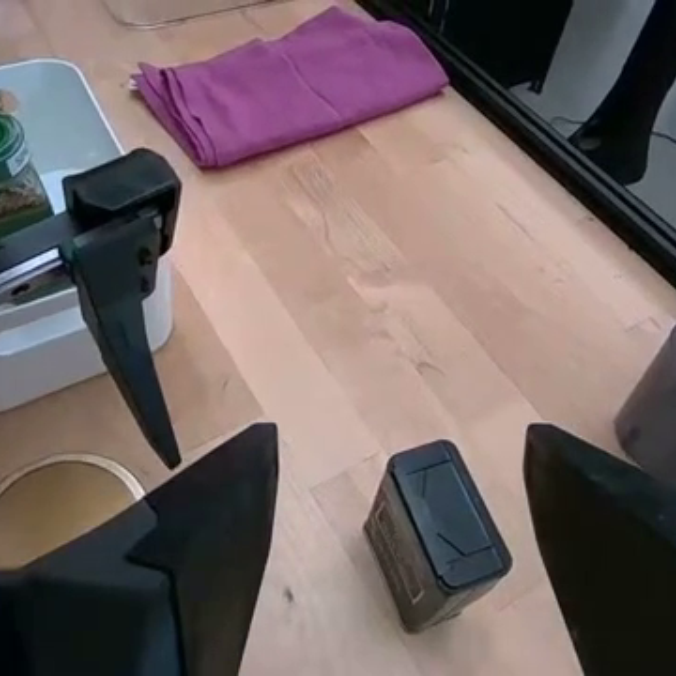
Can you see a small dark tin? Reply YES or NO. YES.
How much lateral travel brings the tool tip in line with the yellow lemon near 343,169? Not visible.
Tell me the sideways offset of the white bin near 40,361 relative to the end effector. Left: 16.5 cm.
